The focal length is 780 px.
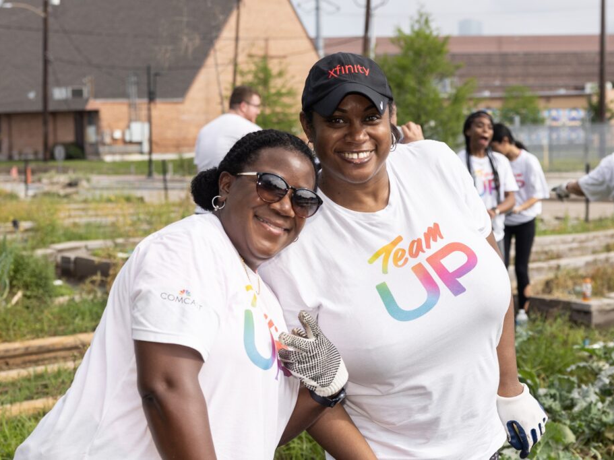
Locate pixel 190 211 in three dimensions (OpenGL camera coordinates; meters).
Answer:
(-1.63, 0.25, -10.99)

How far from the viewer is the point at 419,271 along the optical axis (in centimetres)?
219

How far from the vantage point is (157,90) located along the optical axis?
47.7 m

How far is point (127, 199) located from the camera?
661 inches

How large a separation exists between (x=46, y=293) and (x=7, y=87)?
47.9 m

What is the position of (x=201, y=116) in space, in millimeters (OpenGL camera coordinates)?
(-6464, 6920, -47947)

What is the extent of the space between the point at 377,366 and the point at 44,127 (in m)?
43.4

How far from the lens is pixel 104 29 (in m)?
49.8

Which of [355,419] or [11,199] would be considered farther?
[11,199]

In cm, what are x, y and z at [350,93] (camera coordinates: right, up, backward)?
(12, 39, -221)

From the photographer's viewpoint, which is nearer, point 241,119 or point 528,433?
point 528,433

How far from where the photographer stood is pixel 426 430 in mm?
2244

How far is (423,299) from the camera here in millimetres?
2176

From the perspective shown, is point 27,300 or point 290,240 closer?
point 290,240

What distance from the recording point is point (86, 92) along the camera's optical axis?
47.5m

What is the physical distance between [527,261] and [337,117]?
6012 millimetres

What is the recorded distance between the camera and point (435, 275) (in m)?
2.20

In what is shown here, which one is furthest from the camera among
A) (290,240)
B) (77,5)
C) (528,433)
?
(77,5)

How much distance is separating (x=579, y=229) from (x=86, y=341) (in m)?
9.39

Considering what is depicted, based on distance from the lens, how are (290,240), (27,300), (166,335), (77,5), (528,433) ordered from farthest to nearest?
1. (77,5)
2. (27,300)
3. (528,433)
4. (290,240)
5. (166,335)

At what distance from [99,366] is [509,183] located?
19.7 ft

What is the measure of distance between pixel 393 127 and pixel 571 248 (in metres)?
9.14

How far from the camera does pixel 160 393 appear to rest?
165cm
